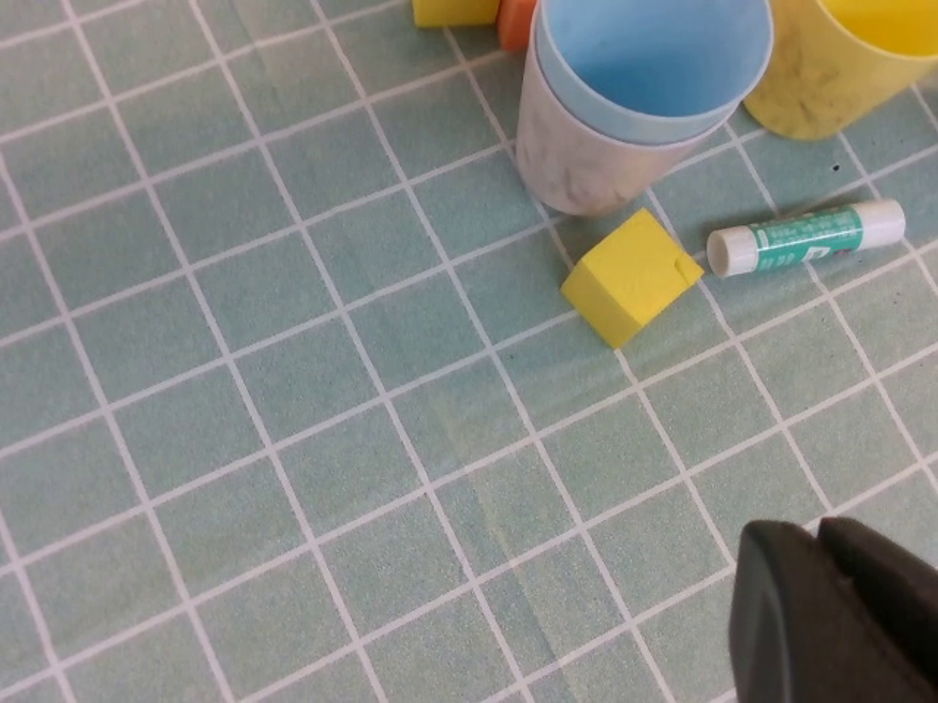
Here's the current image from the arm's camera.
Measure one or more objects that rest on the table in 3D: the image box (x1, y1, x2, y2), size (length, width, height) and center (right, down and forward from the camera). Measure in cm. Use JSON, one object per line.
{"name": "yellow cube", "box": [561, 209, 704, 347], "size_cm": [3.7, 3.5, 3.7], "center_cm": [6.2, -2.6, 35.2]}

